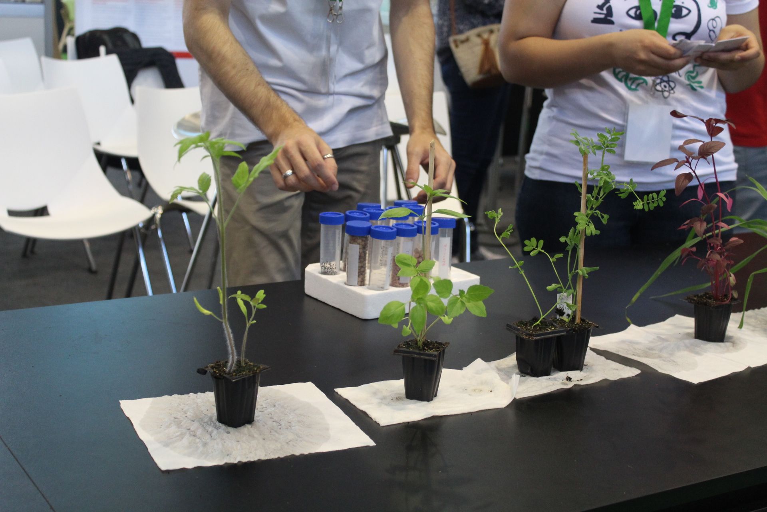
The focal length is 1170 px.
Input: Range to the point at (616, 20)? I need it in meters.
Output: 1.97 m
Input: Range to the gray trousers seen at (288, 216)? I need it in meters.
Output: 1.96 m
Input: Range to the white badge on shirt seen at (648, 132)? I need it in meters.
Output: 2.00 m
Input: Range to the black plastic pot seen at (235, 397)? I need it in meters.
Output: 1.24 m
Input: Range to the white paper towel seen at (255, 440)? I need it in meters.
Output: 1.24 m
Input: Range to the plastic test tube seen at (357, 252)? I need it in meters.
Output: 1.63 m
